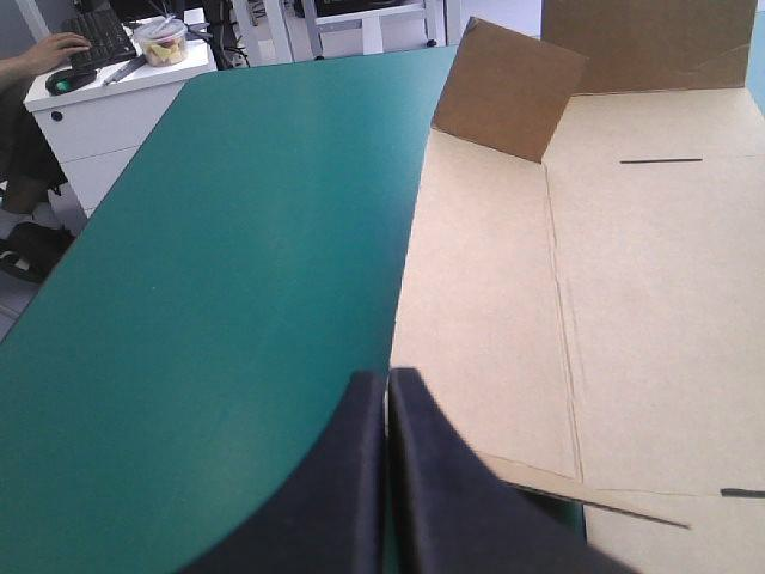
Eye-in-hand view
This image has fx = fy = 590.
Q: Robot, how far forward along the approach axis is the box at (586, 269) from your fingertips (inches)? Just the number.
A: 10.2
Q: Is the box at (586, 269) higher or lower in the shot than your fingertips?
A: higher
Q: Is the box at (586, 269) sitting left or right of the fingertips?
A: right
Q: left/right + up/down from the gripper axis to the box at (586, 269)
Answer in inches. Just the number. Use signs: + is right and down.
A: 5.4, 2.9
